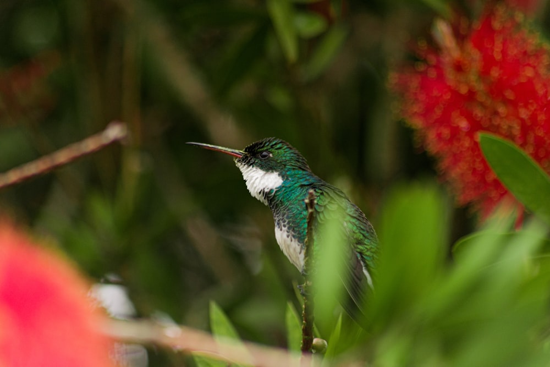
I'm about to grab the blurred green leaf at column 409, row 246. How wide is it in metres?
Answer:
About 0.019 meters.
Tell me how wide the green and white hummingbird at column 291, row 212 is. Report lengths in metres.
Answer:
About 0.031 meters.
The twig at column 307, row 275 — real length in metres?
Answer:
About 0.055 meters.
